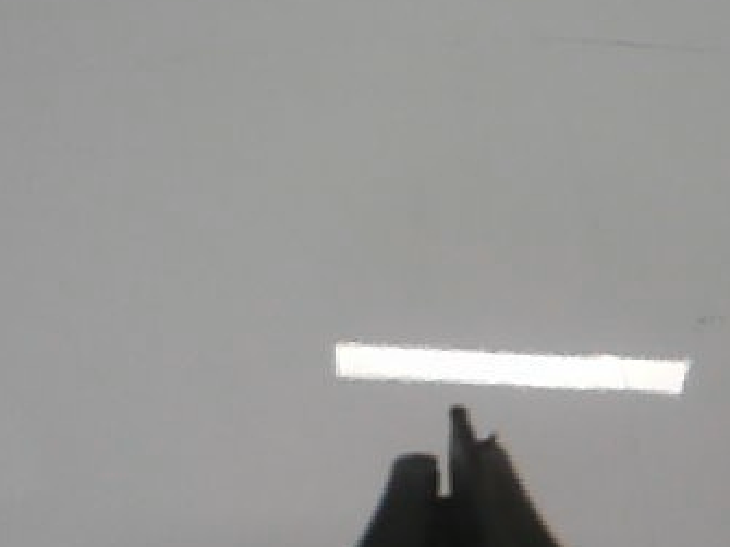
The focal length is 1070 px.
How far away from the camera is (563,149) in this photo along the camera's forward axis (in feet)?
1.220

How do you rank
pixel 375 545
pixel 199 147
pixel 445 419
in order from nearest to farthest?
pixel 375 545 → pixel 445 419 → pixel 199 147

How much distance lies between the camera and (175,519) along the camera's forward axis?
35.8cm

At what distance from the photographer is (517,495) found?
100mm

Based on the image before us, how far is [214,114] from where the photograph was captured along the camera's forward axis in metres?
0.383

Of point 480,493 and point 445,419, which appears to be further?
point 445,419

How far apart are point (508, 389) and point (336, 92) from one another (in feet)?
0.396

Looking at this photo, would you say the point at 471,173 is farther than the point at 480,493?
Yes

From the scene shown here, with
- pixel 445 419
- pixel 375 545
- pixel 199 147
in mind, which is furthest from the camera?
pixel 199 147

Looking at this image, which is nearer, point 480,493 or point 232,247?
point 480,493

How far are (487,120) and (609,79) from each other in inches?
1.82

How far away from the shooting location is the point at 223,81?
0.385m

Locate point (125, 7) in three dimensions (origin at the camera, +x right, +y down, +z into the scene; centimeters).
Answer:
(-8.6, -9.6, 39.3)

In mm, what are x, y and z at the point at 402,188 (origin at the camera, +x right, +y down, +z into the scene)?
(13, -30, 373)

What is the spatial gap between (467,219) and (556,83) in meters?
0.059

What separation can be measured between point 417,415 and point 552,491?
0.166 ft

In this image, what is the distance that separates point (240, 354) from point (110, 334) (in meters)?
0.045

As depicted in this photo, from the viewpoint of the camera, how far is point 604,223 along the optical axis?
0.366 metres

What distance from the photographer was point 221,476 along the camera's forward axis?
14.14 inches

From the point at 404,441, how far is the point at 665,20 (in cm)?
17.6

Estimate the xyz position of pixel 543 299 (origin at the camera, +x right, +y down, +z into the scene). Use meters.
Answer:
(0.061, 0.009, 0.363)

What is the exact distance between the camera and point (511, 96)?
0.377 meters

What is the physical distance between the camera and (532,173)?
371 mm
